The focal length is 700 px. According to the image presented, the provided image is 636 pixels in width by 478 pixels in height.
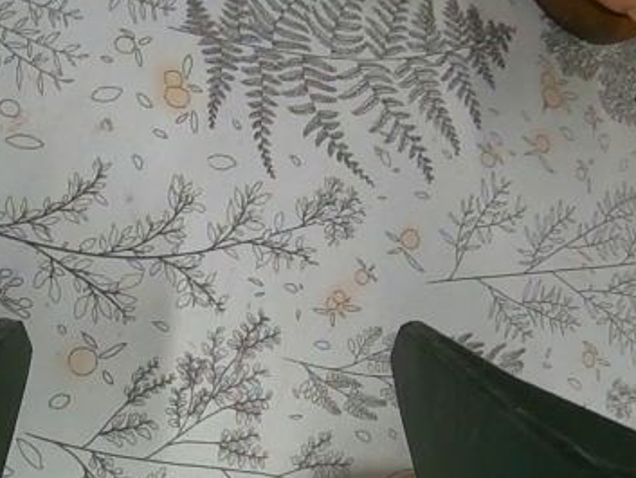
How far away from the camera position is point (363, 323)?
26.3 cm

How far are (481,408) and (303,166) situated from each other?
16.4 cm

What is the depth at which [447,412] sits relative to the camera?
0.120 metres

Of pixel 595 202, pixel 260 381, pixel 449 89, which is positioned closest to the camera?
pixel 260 381

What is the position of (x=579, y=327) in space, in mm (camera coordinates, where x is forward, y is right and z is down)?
(323, 113, 39)

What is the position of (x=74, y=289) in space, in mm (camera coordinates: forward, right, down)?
(209, -75, 16)

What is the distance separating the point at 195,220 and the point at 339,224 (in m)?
0.057

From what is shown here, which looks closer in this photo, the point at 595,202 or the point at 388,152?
the point at 388,152

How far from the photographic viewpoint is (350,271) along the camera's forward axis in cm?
26.3

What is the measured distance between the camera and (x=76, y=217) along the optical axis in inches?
8.36

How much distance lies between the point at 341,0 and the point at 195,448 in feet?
0.577

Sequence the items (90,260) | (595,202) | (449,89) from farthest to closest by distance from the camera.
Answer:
(595,202) → (449,89) → (90,260)

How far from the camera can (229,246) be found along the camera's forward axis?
23.9 cm

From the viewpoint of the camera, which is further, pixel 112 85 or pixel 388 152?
pixel 388 152

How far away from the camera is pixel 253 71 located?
0.828ft

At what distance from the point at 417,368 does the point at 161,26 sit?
0.156 metres

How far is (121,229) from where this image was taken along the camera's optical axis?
0.720 feet

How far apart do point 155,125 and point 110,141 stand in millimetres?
17

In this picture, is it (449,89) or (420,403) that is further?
(449,89)

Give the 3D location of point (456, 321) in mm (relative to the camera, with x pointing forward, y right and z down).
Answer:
(287, 54, 33)

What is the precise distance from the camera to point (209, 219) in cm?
23.6

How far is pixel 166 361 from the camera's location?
0.222 m

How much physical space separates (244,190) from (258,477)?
9.8 cm
